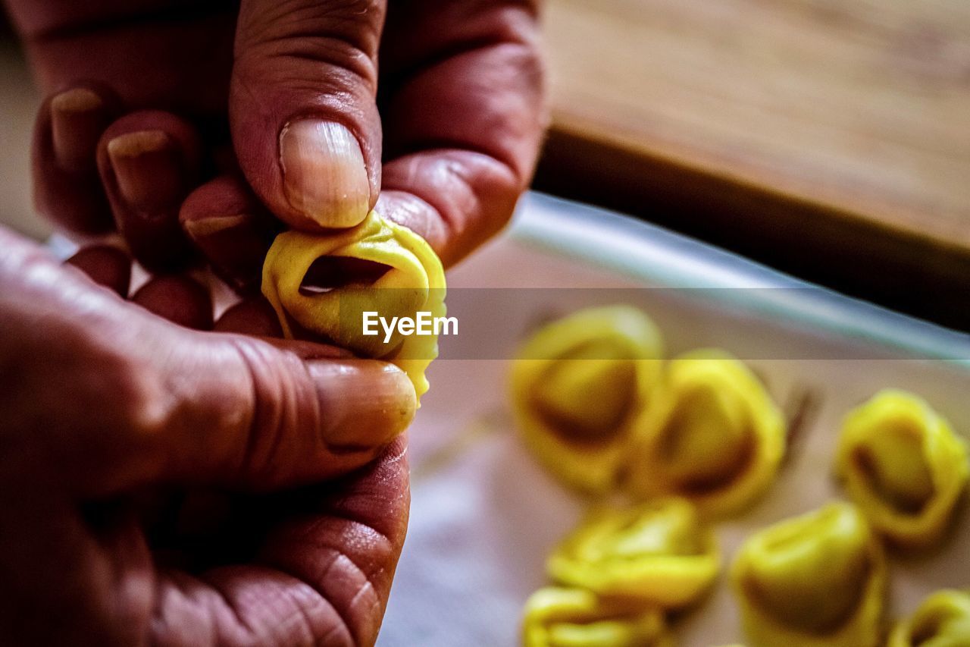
Calculate the distance from pixel (x=917, y=423) to pixel (x=912, y=305).
1) 2.0 cm
2) 3.1 cm
Answer: 2
How far is pixel (x=632, y=359) away from the folded pasta located at (x=358, y=289)?
1) 10.1 cm
2) 5.9 cm
Answer: 1
checking depth order, pixel (x=917, y=423) or the folded pasta located at (x=358, y=289) nearer the camera?
1) pixel (x=917, y=423)
2) the folded pasta located at (x=358, y=289)
Answer: 2
Depth to pixel (x=445, y=70), please.
1) 25.2 cm
2) 44.3 cm
Answer: 1
If I'm looking through this camera, how far away is pixel (x=912, y=305)?
1) 12.9 cm
2) 6.1 cm
3) 58.1 cm
4) 27.4 cm
Answer: 4
Depth to pixel (x=632, y=359), please.
1) 56.2 cm
2) 27.3 cm
Answer: 2
